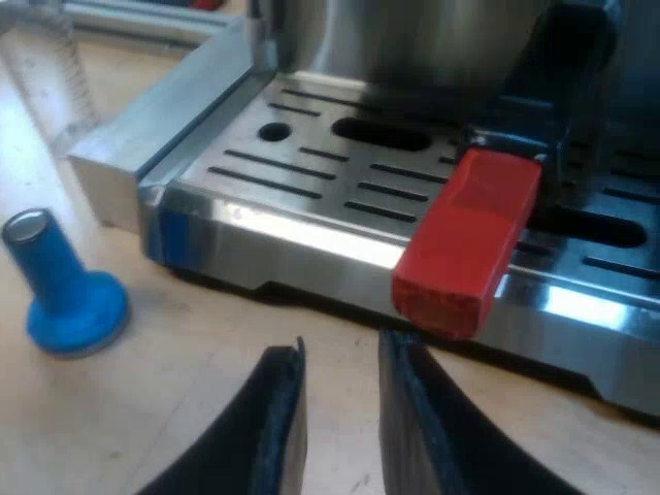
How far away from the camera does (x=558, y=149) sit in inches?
6.13

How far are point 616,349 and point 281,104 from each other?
0.224 m

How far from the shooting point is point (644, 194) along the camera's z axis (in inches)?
11.29

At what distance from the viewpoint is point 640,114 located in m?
0.315

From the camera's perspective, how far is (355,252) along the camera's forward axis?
285mm

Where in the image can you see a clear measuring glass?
(41, 72)

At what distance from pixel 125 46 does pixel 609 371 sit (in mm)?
477

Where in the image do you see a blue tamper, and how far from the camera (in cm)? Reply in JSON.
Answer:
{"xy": [67, 294], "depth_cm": 30.5}

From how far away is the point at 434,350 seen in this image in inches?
11.99

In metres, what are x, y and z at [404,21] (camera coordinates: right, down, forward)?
(0.035, -0.126, 0.336)

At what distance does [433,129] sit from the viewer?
1.107 feet

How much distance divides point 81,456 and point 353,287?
142 millimetres

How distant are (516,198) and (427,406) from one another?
3.13 inches

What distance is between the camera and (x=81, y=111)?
0.432m

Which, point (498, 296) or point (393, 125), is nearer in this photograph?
point (498, 296)

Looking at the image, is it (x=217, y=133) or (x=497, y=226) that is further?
(x=217, y=133)

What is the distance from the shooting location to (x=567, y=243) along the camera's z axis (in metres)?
0.271

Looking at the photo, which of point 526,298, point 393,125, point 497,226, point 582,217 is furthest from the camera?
point 393,125

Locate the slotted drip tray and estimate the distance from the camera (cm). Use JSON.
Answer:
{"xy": [309, 155], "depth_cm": 33.0}

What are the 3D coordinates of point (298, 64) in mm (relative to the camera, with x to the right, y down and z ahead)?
(-24, -117, 381)
